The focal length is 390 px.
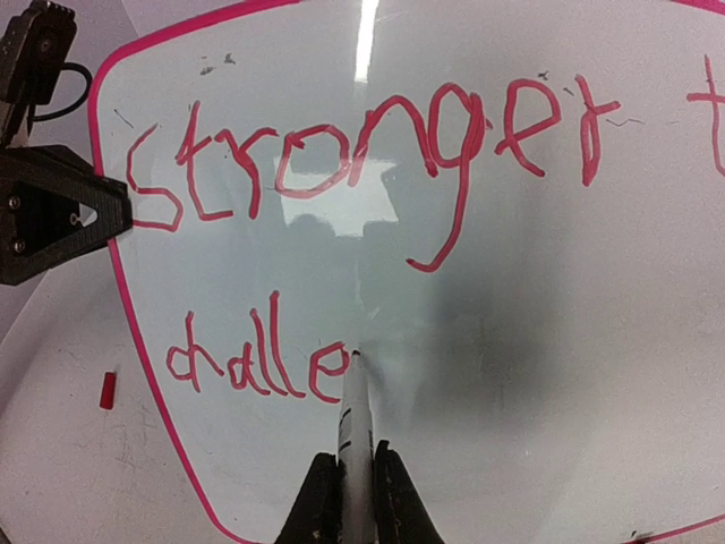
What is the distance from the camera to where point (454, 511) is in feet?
0.57

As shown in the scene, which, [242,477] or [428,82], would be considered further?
[242,477]

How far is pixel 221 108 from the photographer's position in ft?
0.43

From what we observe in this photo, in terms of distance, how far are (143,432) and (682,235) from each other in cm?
41.8

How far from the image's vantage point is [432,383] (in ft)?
0.49

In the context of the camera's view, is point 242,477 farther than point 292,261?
Yes

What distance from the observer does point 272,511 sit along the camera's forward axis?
0.20m

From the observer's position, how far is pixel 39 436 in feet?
1.07

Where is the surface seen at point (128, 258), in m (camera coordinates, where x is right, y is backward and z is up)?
(-0.104, -0.159, 0.006)

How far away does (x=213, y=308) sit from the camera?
158mm

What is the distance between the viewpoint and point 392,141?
125mm

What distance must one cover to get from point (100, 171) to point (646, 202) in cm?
22.5

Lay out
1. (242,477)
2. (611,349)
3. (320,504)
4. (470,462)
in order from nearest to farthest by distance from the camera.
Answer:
(320,504), (611,349), (470,462), (242,477)

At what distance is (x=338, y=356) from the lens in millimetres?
154

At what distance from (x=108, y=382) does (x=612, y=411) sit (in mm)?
435

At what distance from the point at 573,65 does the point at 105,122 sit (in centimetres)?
18.7

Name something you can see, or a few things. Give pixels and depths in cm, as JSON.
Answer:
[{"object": "whiteboard", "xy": [566, 341], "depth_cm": 13.5}]

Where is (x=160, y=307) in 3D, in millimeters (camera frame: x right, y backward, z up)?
(-89, -164, -16)
